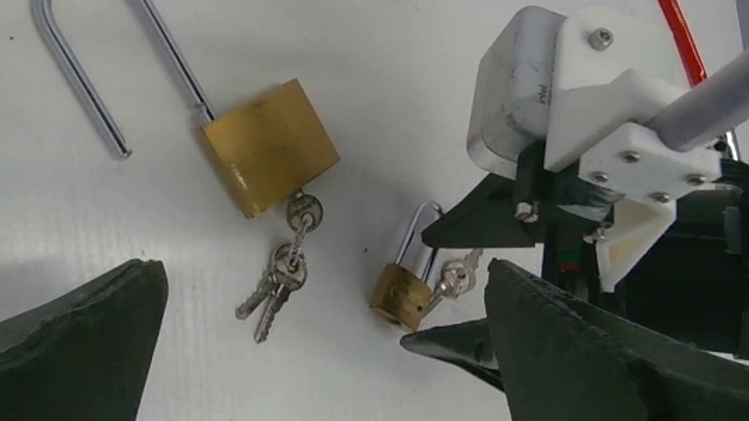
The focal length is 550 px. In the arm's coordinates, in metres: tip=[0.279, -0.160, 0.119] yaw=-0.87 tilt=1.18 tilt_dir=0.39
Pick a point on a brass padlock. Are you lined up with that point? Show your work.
Brass padlock: at (400, 299)
Where the gripper would land if it went straight down: (181, 287)
Error right in the image ≈ 0.112 m
Error up in the image ≈ -0.003 m
Image right, in the arm's axes = (cos(yaw), sin(yaw)) = (cos(-0.87), sin(-0.87)) = (0.645, -0.764)
Image up, in the arm's axes = (-sin(yaw), cos(yaw)) = (0.764, 0.645)
Move = error right × image right + error up × image up = 0.112 × (0.645, -0.764) + (-0.003) × (0.764, 0.645) = (0.070, -0.088) m
Goal = tip + move = (0.279, -0.160) + (0.070, -0.088) = (0.349, -0.248) m
Distance to move = √(0.070² + (-0.088)²) = 0.112 m
Lined up (within 0.02 m)? 0.112 ≥ 0.02, so no
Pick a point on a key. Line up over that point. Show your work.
Key: at (287, 276)
Where the gripper would land if it went straight down: (181, 287)
Error right in the image ≈ 0.048 m
Error up in the image ≈ 0.006 m
Image right, in the arm's axes = (cos(yaw), sin(yaw)) = (cos(-0.87), sin(-0.87)) = (0.645, -0.764)
Image up, in the arm's axes = (-sin(yaw), cos(yaw)) = (0.764, 0.645)
Move = error right × image right + error up × image up = 0.048 × (0.645, -0.764) + 0.006 × (0.764, 0.645) = (0.036, -0.033) m
Goal = tip + move = (0.279, -0.160) + (0.036, -0.033) = (0.315, -0.193) m
Distance to move = √(0.036² + (-0.033)²) = 0.049 m
Lined up before moving (within 0.02 m)? 0.049 ≥ 0.02, so no
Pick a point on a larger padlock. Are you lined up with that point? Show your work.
Larger padlock: at (269, 147)
Where the gripper would land if it went straight down: (181, 287)
Error right in the image ≈ 0.030 m
Error up in the image ≈ 0.061 m
Image right, in the arm's axes = (cos(yaw), sin(yaw)) = (cos(-0.87), sin(-0.87)) = (0.645, -0.764)
Image up, in the arm's axes = (-sin(yaw), cos(yaw)) = (0.764, 0.645)
Move = error right × image right + error up × image up = 0.030 × (0.645, -0.764) + 0.061 × (0.764, 0.645) = (0.066, 0.016) m
Goal = tip + move = (0.279, -0.160) + (0.066, 0.016) = (0.345, -0.144) m
Distance to move = √(0.066² + 0.016²) = 0.068 m
Lined up (within 0.02 m)? 0.068 ≥ 0.02, so no
